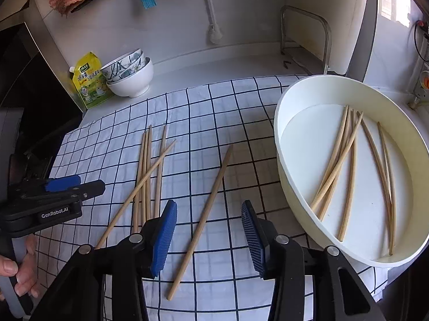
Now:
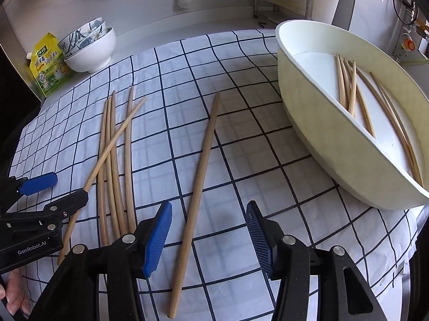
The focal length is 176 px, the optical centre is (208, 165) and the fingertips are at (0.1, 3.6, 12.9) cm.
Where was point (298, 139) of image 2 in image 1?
[282, 192]
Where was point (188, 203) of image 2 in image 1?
[195, 227]
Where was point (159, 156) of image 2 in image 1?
[180, 192]
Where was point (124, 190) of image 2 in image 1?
[153, 211]
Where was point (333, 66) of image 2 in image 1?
[338, 118]
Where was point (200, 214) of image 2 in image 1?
[201, 236]
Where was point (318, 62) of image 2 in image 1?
[324, 115]
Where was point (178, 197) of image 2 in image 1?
[189, 223]
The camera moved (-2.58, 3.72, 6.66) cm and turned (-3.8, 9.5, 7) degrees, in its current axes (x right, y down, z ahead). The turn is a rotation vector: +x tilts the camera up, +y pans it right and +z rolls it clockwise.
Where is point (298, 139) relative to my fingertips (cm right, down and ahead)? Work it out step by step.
Match in image 1: (282, 192)
Lens distortion: large, but it has little effect on this depth
Corrected for the turn = (282, 192) rotated by (3.8, -9.5, -7) degrees = (251, 172)
Disparity in x = 251 − 298 = -47 px
Pixels from centre = 251 − 208 = 43 px
Depth = (focal length × move right − pixels from centre × move ahead) ÷ disparity = (176 × (-2.58) − 43 × 6.66) ÷ (-47) = (-454.08 − 286.38) ÷ (-47) = -740.46 ÷ (-47) = 15.8 cm
Right of the camera ≈ 9.0 cm
Down from the camera ≈ -2.5 cm
Offset = (right, down, depth) − fingertips = (9.0, -2.5, 15.8) − (0.1, 3.6, 12.9) = (8.9, -6.1, 2.9) cm
Between the fingers? no
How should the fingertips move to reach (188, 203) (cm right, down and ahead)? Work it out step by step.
Match in image 1: (195, 227)
Lens distortion: too large to triangulate
Depth ≈ 14.7 cm
Right of the camera = (x − centre x) × depth ÷ focal length = (188 − 208) × 14.7 ÷ 176 = -1.7 cm
Down from the camera = (y − centre y) × depth ÷ focal length = (203 − 165) × 14.7 ÷ 176 = 3.2 cm
Offset = (right, down, depth) − fingertips = (-1.7, 3.2, 14.7) − (0.1, 3.6, 12.9) = (-1.8, -0.4, 1.8) cm
Between the fingers? no
